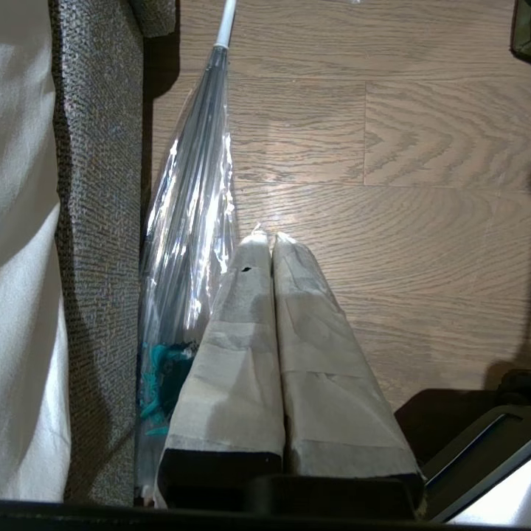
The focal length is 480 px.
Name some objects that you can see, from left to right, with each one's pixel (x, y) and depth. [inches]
1. gray fabric sofa: [97, 71]; 12.6 in
2. clear plastic umbrella: [190, 241]; 21.8 in

